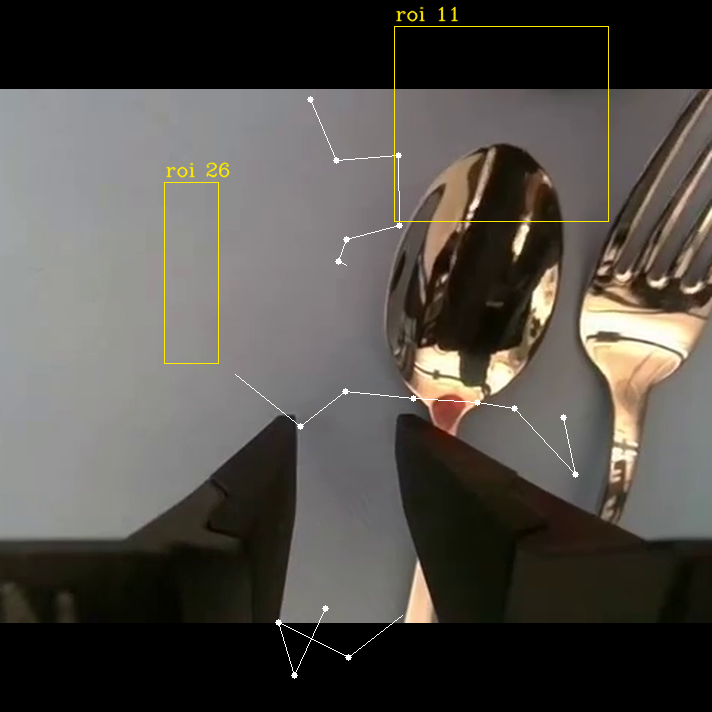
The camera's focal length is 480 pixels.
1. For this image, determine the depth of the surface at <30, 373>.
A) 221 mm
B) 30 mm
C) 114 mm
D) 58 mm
C)
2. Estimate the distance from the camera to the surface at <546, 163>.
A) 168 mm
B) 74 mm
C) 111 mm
C)
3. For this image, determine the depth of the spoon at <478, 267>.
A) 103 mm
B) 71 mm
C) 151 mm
A)
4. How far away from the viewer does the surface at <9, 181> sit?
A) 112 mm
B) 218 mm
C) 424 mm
A)
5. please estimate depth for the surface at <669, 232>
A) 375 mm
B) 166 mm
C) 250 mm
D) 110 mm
D)
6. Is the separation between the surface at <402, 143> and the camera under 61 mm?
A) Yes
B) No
B)
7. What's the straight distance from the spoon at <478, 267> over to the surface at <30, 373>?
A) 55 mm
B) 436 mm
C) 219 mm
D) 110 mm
D)
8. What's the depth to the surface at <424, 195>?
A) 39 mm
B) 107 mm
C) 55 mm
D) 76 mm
B)
